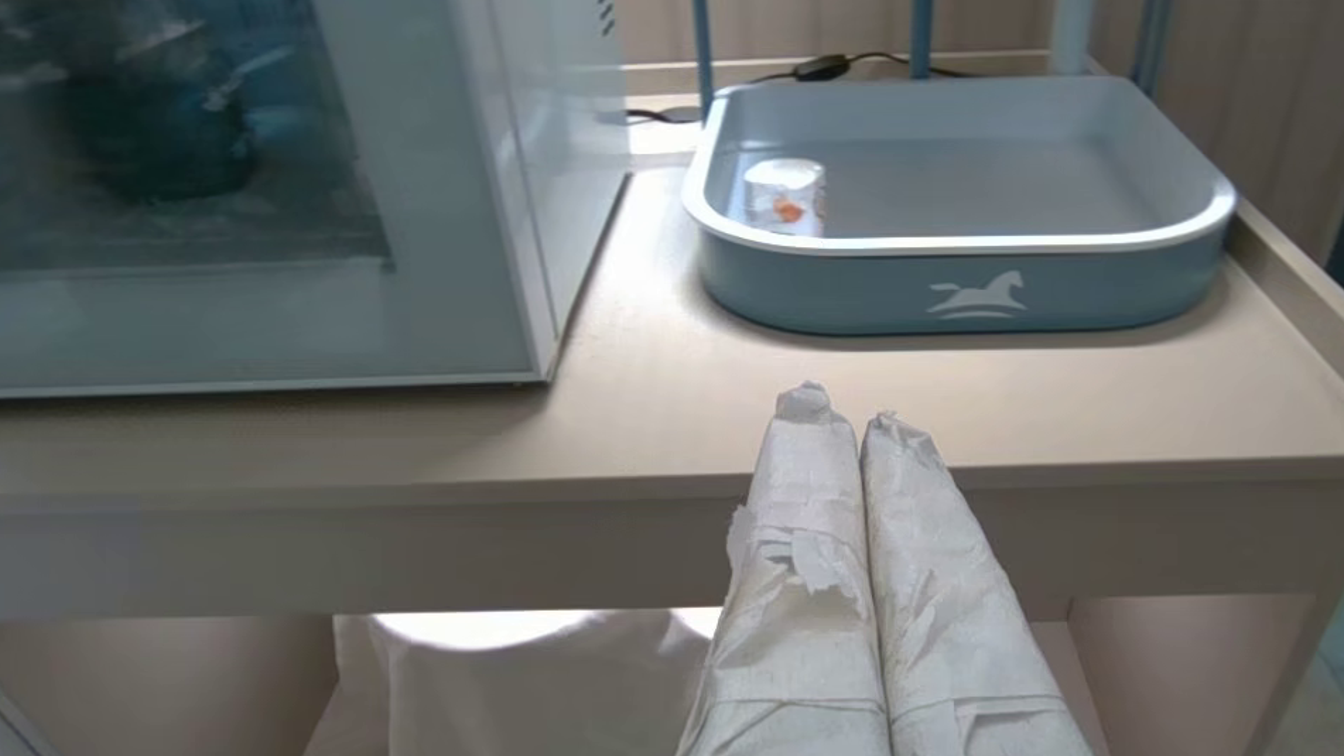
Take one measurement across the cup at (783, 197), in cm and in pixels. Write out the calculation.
Actual span: about 4.9 cm
Edge pixels: (744, 197), (821, 197)
Apparent span = 821 - 744 = 77 px
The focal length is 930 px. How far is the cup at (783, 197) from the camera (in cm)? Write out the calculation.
Depth = focal length * actual span / apparent span = 930 * 4.9 / 77 = 59.2 cm
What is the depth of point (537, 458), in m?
0.47
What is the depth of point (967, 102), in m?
0.78
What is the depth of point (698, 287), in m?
0.61
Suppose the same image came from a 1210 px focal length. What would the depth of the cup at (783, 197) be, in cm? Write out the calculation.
Depth = focal length * actual span / apparent span = 1210 * 4.9 / 77 = 77.0 cm
